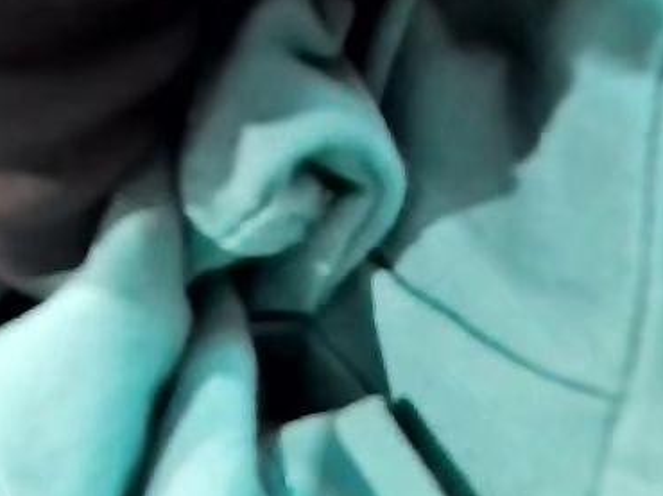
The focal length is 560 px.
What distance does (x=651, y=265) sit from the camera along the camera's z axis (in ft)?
0.27

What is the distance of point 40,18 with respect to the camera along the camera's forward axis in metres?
0.07

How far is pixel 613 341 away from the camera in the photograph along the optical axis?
8.1 cm

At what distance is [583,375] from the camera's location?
81 mm

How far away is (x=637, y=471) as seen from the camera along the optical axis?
81mm

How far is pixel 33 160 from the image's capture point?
0.08 m

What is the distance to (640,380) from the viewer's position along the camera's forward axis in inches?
3.22

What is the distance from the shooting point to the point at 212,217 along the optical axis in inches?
2.85

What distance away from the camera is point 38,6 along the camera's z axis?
0.228ft
